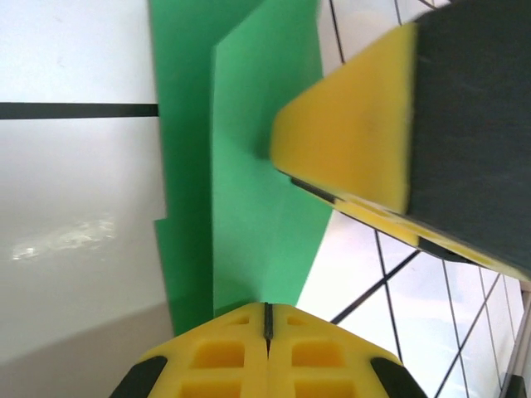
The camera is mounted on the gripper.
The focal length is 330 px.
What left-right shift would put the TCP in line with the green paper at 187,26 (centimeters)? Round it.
Left 3 centimeters.
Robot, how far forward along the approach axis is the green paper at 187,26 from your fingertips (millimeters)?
58 millimeters.
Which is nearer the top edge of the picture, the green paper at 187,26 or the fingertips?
The green paper at 187,26.
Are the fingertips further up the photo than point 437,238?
No.
